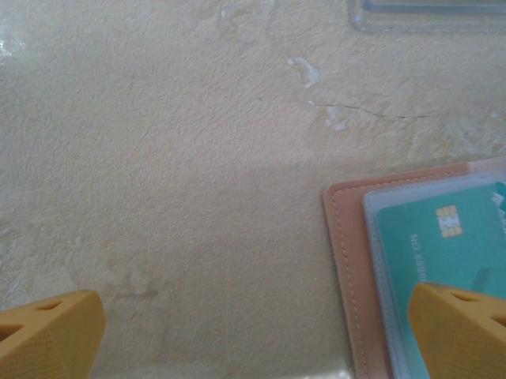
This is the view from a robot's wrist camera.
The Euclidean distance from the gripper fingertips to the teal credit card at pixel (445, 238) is 8 centimeters.
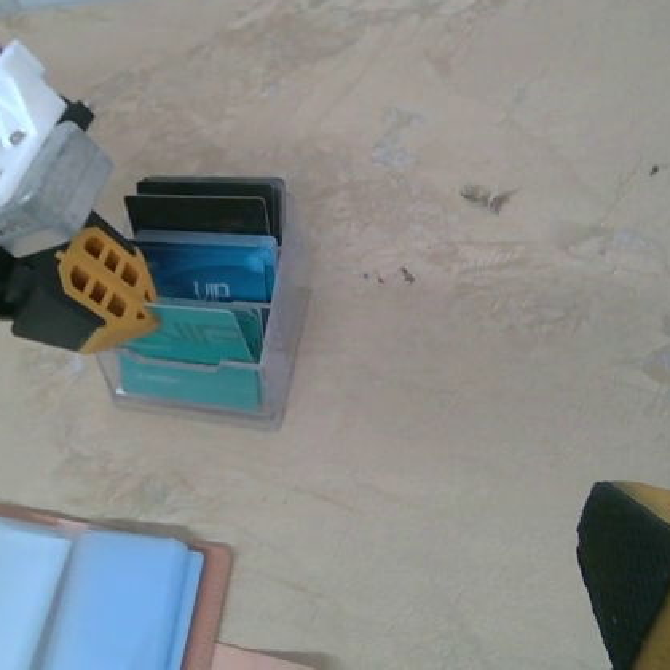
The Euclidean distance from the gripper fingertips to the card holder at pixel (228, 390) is 26 centimeters.
